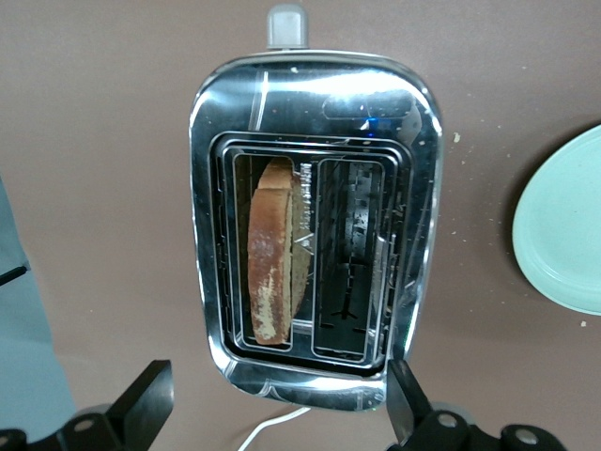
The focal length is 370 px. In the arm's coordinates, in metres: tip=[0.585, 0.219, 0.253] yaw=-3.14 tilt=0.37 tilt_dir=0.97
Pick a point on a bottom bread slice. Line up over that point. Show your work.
Bottom bread slice: pixel (269, 221)
Where the gripper would land: (314, 277)
Gap right in the picture ≈ -0.015 m
Gap up in the picture ≈ 0.054 m
Picture right, in the arm's axes = (cos(yaw), sin(yaw)) = (cos(-3.14), sin(-3.14)) = (-1.000, -0.002)
Picture up, in the arm's axes = (-sin(yaw), cos(yaw)) = (0.002, -1.000)
Move = gap right × picture right + gap up × picture up = -0.015 × (-1.000, -0.002) + 0.054 × (0.002, -1.000) = (0.015, -0.054) m
Target = tip + move = (0.585, 0.219) + (0.015, -0.054) = (0.600, 0.165) m
Distance to move = √(0.015² + (-0.054)²) = 0.056 m
Lined up already (within 0.02 m)? 0.056 ≥ 0.02, so no
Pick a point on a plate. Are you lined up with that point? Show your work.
Plate: pixel (558, 213)
Where the gripper would land: (314, 277)
Gap right in the picture ≈ 0.211 m
Gap up in the picture ≈ -0.006 m (as if seen from straight overhead; perspective puts the point's pixel above the landing spot)
Picture right, in the arm's axes = (cos(yaw), sin(yaw)) = (cos(-3.14), sin(-3.14)) = (-1.000, -0.002)
Picture up, in the arm's axes = (-sin(yaw), cos(yaw)) = (0.002, -1.000)
Move = gap right × picture right + gap up × picture up = 0.211 × (-1.000, -0.002) + (-0.006) × (0.002, -1.000) = (-0.211, 0.006) m
Target = tip + move = (0.585, 0.219) + (-0.211, 0.006) = (0.374, 0.225) m
Distance to move = √((-0.211)² + 0.006²) = 0.211 m
Lined up (within 0.02 m)? 0.211 ≥ 0.02, so no
